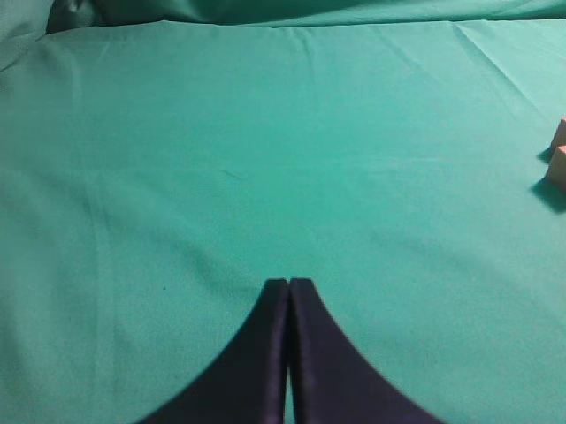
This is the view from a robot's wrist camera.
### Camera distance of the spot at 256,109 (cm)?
46.2

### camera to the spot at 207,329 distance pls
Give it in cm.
26.5

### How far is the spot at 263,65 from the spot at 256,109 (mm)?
100

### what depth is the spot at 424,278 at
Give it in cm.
28.8

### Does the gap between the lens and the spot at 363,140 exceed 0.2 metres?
Yes

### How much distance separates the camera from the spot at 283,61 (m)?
0.543

